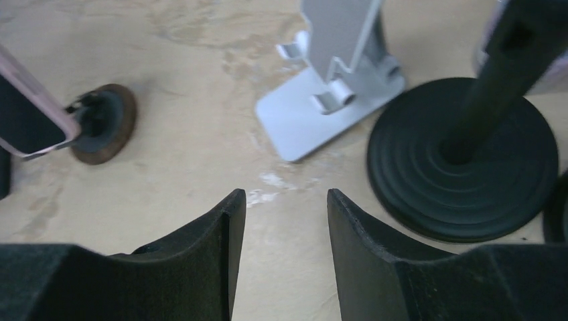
**Suppose the phone at (40,128) gets flicked horizontally so it crosses the whole picture before leaving. Does it go right or left?
[a] left
[b] right**
b

**From the wrist camera's view, which side of the phone at (40,128) faces away from the gripper: right or left?
[a] right
[b] left**
b

